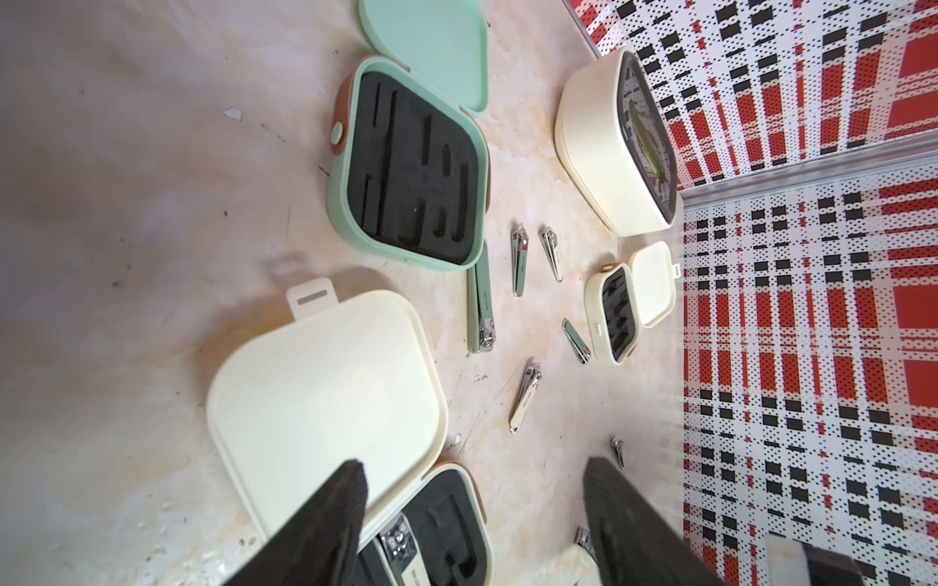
Query: Name the horizontal direction in the image that the lid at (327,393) should be moved to align with the gripper.
Result: right
Query: Given the green-handled clipper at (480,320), is the lid left or right of it in the image?
Result: left
Query: Which direction on screen, down or up, brings the lid to the black insert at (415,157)?
Result: up
Query: Could you check whether the gripper is right or left of the mint green case at (431,35) in this image?
Result: right
Query: The black insert at (415,157) needs to end up where the mint green case at (431,35) is; how far left/right, up/down and forward/back should it go by the camera's axes? Use meters. Roughly is fine.
Result: right by 0.01, up by 0.09, forward by 0.02
Query: Tell me if the mint green case at (431,35) is up or down from the green-handled clipper in this photo.
Result: up
